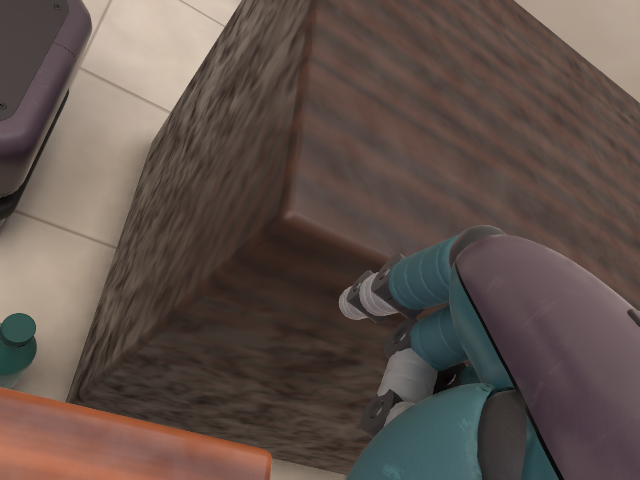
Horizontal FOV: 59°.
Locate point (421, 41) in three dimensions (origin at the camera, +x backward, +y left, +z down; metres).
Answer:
(-0.510, -0.092, -0.181)

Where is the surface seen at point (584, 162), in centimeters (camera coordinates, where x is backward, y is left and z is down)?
(-60.4, -28.5, -8.4)

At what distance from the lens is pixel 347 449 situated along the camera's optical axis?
76.1 cm

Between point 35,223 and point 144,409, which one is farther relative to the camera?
point 35,223

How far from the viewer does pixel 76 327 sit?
2.521 ft

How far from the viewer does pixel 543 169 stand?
1.771 ft

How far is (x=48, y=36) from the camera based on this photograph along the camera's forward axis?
2.092ft

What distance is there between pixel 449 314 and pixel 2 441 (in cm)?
24.5

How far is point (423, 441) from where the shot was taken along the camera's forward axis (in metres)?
0.096

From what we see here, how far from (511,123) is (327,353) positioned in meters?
0.283

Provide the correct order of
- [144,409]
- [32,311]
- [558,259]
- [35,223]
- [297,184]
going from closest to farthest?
[558,259] < [297,184] < [144,409] < [32,311] < [35,223]

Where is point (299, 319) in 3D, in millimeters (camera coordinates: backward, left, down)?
(-434, 16, 62)

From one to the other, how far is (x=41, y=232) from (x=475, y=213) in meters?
0.630

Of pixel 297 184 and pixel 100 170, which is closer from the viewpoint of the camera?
pixel 297 184

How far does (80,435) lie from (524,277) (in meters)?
0.276

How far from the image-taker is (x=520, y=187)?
498mm

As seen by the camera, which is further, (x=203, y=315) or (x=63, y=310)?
(x=63, y=310)

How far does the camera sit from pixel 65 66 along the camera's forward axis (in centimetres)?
64.0

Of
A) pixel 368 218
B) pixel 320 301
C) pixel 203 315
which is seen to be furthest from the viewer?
pixel 203 315

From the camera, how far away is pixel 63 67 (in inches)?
25.10

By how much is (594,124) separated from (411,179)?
0.382m

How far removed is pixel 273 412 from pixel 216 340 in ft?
0.661

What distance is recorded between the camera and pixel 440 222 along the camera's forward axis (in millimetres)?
407
